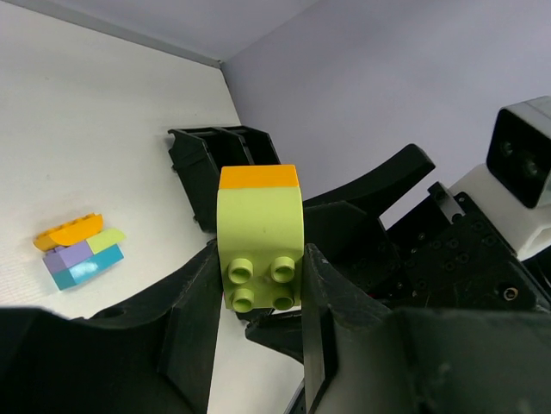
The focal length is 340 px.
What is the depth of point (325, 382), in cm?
6.9
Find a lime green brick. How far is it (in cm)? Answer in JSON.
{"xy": [259, 220], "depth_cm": 12.0}
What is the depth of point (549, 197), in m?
0.15
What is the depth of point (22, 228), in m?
0.33
